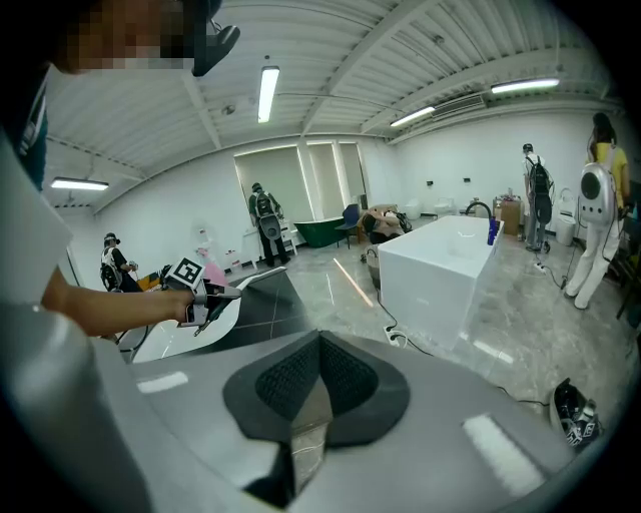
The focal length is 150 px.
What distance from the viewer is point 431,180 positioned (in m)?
3.565

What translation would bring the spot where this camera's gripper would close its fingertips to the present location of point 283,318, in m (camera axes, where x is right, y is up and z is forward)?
(-0.084, -0.098, 0.248)

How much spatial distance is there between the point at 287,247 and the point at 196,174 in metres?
2.615

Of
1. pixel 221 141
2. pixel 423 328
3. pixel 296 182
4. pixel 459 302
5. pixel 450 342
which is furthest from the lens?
pixel 296 182

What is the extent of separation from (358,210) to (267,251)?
1.921 m

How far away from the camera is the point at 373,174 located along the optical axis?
4.075 m

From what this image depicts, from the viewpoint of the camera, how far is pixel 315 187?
3.617m

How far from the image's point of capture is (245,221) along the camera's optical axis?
3156 millimetres

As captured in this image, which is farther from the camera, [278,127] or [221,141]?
[278,127]

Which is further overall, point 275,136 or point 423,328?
point 275,136

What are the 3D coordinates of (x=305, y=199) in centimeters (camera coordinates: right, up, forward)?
(-37.6, 145.8, 370.8)

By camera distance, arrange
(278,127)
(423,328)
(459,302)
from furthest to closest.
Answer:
(278,127) > (423,328) > (459,302)

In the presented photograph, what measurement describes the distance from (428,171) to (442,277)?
4549 millimetres

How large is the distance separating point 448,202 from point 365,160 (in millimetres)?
2559

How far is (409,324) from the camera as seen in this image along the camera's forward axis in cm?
106.5

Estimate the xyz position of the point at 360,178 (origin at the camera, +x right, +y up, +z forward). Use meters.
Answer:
(1.168, 2.327, 4.136)

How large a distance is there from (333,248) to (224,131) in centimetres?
322.3

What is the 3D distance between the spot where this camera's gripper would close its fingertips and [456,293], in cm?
90.5

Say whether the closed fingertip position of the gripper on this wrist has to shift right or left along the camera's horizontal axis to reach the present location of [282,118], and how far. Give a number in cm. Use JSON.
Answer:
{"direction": "left", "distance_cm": 75.5}

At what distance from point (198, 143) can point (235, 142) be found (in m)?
0.772

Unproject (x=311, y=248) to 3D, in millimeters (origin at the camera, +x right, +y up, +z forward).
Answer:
(-198, 183, 3410)

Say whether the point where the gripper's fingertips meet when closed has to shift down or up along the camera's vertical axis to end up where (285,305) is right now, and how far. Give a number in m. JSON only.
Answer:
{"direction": "down", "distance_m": 0.081}

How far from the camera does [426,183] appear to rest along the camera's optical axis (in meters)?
3.737

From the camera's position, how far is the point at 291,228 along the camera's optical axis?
3.509 metres

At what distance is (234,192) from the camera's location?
292.1cm

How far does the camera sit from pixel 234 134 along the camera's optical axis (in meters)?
2.366

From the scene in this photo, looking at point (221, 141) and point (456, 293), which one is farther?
point (221, 141)
